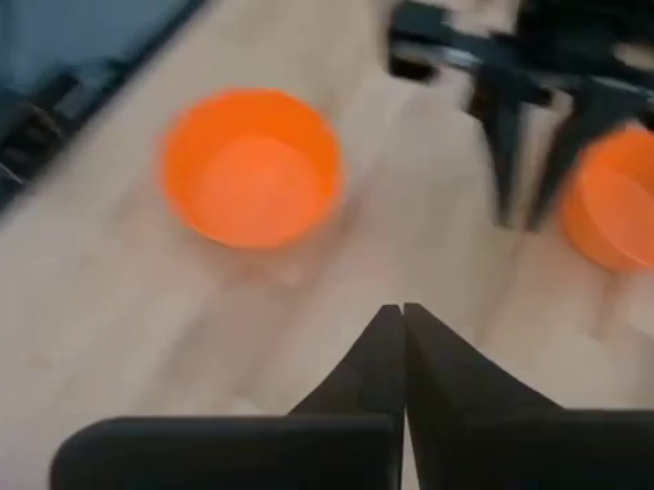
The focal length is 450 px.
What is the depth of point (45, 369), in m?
0.266
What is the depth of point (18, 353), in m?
0.267
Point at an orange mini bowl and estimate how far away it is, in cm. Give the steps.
Pixel: (250, 170)
Edge pixels: (162, 168), (339, 168)
Span in the image = 339 − 162 = 177 px
Physical span ≈ 11.8 cm
Depth = focal length × physical span ÷ span in the image = 450 × 11.8 ÷ 177 = 30.0 cm
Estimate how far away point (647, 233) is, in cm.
35.7
